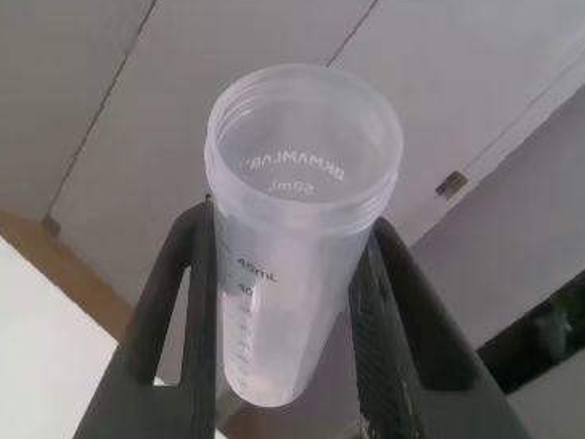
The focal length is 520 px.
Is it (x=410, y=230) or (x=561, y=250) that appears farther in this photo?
(x=561, y=250)

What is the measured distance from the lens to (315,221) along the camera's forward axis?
0.095 m

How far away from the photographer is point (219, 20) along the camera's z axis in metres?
1.108

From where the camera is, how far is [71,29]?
1.146 metres

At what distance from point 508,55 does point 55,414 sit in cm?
77.7

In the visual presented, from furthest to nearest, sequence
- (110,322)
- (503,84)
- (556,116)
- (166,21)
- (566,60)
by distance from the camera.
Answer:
(110,322) → (166,21) → (556,116) → (503,84) → (566,60)

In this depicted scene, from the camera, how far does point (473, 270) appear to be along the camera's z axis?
1.016 metres

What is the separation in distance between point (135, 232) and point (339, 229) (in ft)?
4.348

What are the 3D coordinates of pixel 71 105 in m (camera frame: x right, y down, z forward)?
(-0.548, -0.283, 1.259)

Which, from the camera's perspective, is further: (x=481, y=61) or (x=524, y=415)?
(x=524, y=415)

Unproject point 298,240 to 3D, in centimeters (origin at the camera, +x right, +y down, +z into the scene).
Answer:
(0.1, 0.4, 9.9)

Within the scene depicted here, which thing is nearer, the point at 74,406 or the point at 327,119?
the point at 327,119

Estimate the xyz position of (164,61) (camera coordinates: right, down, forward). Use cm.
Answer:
(-29.2, -35.7, 118.1)

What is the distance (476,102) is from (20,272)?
27.36 inches

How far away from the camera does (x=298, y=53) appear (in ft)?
3.525

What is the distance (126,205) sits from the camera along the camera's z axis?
4.392 ft

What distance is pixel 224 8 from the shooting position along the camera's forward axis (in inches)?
43.15

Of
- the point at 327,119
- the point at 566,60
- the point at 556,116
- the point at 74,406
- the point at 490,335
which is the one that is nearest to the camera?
the point at 327,119

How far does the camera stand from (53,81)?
120.9 centimetres

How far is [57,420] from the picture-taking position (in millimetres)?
356

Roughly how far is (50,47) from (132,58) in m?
0.185

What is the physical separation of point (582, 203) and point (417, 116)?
310 mm

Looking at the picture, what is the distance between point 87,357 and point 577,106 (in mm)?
856
